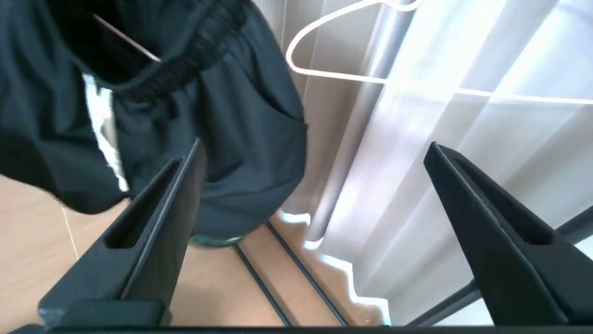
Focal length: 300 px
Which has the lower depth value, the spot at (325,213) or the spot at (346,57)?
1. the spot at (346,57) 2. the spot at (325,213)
1.
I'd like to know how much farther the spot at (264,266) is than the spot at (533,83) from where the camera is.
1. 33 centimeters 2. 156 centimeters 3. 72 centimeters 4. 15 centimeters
3.
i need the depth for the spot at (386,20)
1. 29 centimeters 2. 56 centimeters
2.
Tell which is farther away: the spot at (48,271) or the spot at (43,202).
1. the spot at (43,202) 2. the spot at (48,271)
1.
